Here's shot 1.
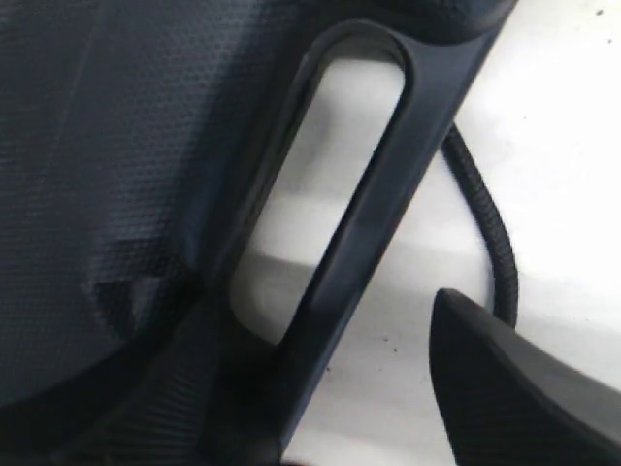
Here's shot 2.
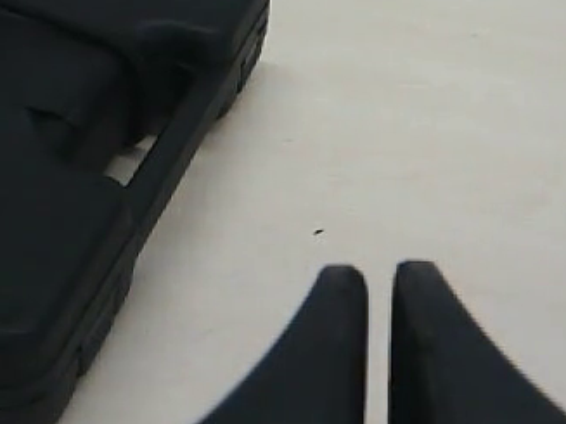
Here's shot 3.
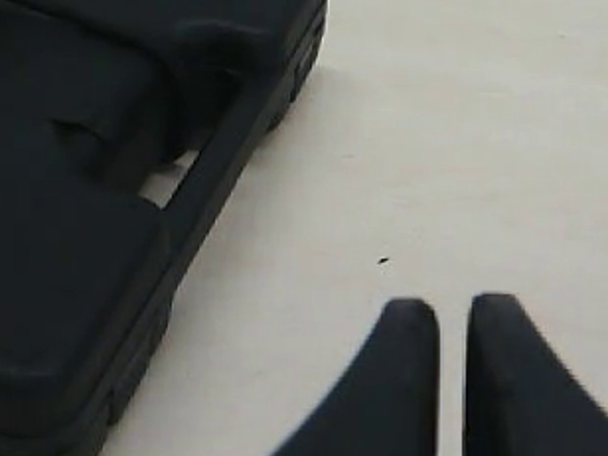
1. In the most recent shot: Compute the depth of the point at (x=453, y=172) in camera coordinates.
0.444 m
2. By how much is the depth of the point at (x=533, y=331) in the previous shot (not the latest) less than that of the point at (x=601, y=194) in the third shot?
0.075 m
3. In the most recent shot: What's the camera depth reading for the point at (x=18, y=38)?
0.381 m
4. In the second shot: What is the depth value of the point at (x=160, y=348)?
0.340 m
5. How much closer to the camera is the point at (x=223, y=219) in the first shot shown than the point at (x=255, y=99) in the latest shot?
0.294 m
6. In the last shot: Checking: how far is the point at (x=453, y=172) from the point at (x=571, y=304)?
0.090 m
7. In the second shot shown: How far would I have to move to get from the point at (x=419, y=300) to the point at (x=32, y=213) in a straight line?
0.228 m
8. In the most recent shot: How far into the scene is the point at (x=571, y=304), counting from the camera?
0.385 m
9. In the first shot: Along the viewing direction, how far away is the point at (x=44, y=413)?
0.063 m
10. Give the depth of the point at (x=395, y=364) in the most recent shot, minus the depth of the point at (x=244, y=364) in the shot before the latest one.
-0.241 m
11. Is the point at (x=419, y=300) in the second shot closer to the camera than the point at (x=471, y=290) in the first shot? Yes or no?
Yes
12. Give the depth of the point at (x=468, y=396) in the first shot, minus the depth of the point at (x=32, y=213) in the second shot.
-0.210 m
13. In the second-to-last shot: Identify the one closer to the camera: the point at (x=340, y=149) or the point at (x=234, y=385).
The point at (x=234, y=385)
